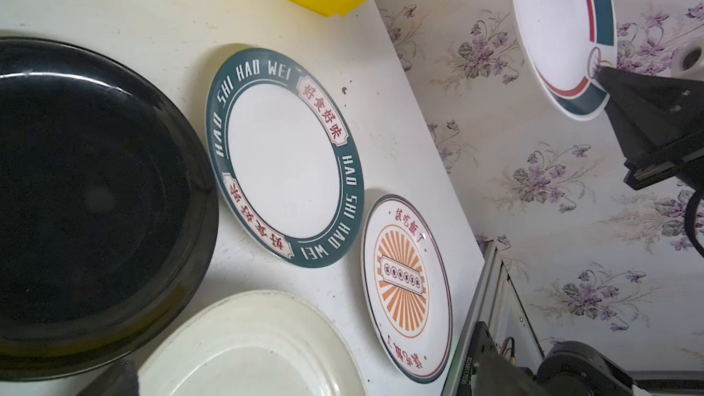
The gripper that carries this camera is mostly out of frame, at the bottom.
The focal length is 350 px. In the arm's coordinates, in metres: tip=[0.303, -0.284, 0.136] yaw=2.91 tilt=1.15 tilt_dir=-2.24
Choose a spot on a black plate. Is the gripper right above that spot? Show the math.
Black plate: at (18, 192)
Going straight down, the gripper lands at: (127, 383)
Error right in the image ≈ -0.069 m
Error up in the image ≈ 0.071 m
Image right, in the arm's axes = (cos(yaw), sin(yaw)) = (cos(2.91), sin(2.91)) = (-0.973, 0.230)
Image up, in the arm's axes = (-sin(yaw), cos(yaw)) = (-0.230, -0.973)
Move = error right × image right + error up × image up = -0.069 × (-0.973, 0.230) + 0.071 × (-0.230, -0.973) = (0.051, -0.085) m
Target = tip + move = (0.303, -0.284) + (0.051, -0.085) = (0.354, -0.369) m
Distance to move = √(0.051² + (-0.085)²) = 0.099 m
Lined up (within 0.02 m)? 0.099 ≥ 0.02, so no
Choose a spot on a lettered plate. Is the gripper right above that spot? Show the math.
Lettered plate: at (284, 156)
Going straight down, the gripper lands at: (127, 383)
Error right in the image ≈ 0.089 m
Error up in the image ≈ 0.161 m
Image right, in the arm's axes = (cos(yaw), sin(yaw)) = (cos(2.91), sin(2.91)) = (-0.973, 0.230)
Image up, in the arm's axes = (-sin(yaw), cos(yaw)) = (-0.230, -0.973)
Move = error right × image right + error up × image up = 0.089 × (-0.973, 0.230) + 0.161 × (-0.230, -0.973) = (-0.124, -0.136) m
Target = tip + move = (0.303, -0.284) + (-0.124, -0.136) = (0.179, -0.420) m
Distance to move = √((-0.124)² + (-0.136)²) = 0.184 m
Lined up (within 0.02 m)? 0.184 ≥ 0.02, so no
